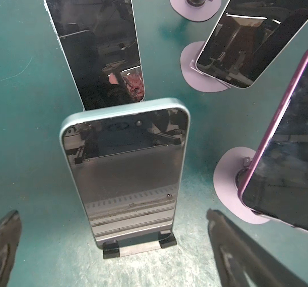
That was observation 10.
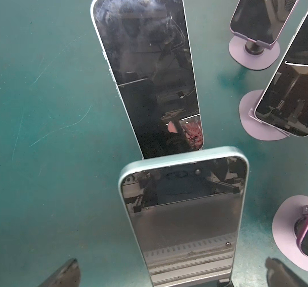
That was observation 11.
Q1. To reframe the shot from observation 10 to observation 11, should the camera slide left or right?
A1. left

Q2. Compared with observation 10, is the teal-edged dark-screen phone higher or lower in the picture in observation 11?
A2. lower

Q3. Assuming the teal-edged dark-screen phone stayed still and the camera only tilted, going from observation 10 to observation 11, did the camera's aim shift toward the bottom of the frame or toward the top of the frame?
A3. toward the top of the frame

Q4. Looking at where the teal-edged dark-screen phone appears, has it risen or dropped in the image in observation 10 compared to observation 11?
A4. risen

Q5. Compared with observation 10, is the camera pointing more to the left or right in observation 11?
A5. left

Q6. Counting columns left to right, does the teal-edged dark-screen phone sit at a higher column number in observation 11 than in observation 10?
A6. yes

